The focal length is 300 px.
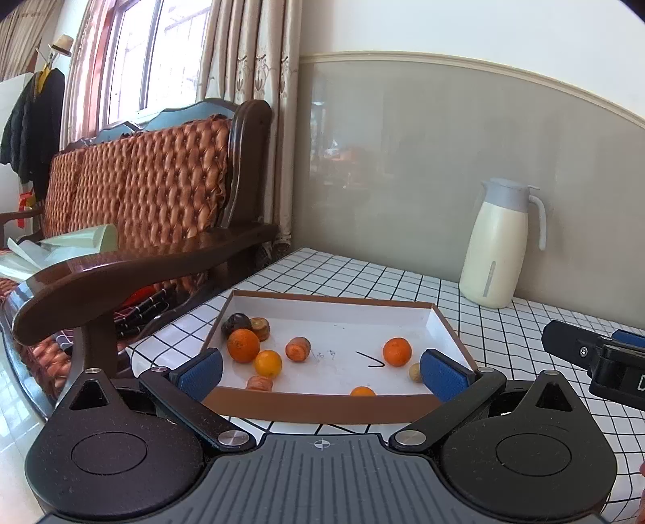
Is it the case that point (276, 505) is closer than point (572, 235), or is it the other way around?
point (276, 505)

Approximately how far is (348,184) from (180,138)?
1.596ft

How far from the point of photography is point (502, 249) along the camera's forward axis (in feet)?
1.72

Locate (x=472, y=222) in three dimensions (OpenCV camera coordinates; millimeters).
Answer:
(359, -134, 652)

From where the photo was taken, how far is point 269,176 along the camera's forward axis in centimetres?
77.0

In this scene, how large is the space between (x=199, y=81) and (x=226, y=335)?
787 mm

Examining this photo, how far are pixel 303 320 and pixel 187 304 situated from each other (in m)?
0.32

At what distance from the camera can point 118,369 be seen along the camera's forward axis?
0.42m

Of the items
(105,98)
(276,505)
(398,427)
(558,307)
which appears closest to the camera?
(276,505)

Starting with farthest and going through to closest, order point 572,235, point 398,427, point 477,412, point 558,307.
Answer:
point 558,307 → point 572,235 → point 398,427 → point 477,412

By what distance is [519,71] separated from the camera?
1.543ft

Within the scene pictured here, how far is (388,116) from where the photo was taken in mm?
652

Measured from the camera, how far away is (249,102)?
637 mm

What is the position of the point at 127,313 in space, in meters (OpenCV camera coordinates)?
(-0.439, 0.079, 0.574)

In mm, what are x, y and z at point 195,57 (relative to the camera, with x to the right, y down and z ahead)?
(-543, -948, 948)

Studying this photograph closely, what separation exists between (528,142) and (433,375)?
0.69 metres

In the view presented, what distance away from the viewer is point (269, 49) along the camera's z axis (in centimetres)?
63.1

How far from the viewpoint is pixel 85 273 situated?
314 mm

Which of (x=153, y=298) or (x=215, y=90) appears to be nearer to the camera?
(x=153, y=298)

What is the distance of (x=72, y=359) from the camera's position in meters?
0.37

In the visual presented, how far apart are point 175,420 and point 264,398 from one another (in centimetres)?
22.2

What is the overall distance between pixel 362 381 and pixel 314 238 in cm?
54.5

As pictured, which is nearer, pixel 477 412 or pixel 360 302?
pixel 477 412
